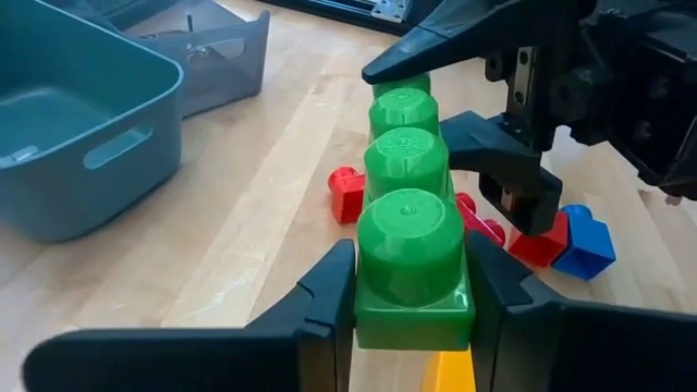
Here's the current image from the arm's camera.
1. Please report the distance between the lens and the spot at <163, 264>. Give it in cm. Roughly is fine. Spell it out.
Twenty-four centimetres
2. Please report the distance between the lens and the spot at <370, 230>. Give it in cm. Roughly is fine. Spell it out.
Eight centimetres
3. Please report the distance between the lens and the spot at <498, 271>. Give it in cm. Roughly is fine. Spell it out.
Seven centimetres
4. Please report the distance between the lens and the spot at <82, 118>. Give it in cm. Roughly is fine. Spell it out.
Thirty-two centimetres
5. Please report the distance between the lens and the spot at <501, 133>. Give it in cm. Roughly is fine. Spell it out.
Nineteen centimetres
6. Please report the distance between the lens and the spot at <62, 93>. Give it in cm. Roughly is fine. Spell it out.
Thirty-three centimetres
